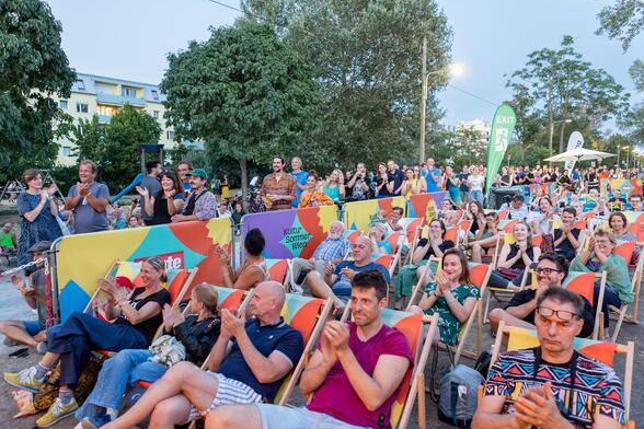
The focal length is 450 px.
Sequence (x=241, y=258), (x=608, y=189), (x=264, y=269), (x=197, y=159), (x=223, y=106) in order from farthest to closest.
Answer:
(x=197, y=159)
(x=608, y=189)
(x=223, y=106)
(x=241, y=258)
(x=264, y=269)

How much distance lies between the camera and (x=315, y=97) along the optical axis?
17.3m

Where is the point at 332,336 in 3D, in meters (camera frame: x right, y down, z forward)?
(0.05, 0.64, 2.37)

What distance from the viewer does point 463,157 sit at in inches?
2239

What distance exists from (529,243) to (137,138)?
118 feet

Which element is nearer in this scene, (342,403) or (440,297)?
(342,403)

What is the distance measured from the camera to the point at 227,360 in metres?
2.98

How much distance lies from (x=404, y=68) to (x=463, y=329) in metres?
18.0

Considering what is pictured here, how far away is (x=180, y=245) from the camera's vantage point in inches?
206

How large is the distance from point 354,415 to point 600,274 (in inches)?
121

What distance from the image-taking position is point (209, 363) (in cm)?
307

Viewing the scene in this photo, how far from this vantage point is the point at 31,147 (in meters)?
14.0

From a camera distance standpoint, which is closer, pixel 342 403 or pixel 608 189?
pixel 342 403

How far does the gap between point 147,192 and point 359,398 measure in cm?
445

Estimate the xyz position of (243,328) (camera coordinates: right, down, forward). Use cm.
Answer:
(-50, 72, 282)

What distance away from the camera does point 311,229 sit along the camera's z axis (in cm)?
750

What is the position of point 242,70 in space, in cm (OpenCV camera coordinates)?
(-292, -530, 1633)

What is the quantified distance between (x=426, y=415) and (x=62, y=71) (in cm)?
1504

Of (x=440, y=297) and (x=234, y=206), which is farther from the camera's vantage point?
(x=234, y=206)

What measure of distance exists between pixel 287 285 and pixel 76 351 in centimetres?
231

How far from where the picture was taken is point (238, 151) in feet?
54.9

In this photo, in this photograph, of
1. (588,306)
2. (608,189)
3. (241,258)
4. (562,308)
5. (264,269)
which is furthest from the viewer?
(608,189)

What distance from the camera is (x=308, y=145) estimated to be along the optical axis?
19654 millimetres
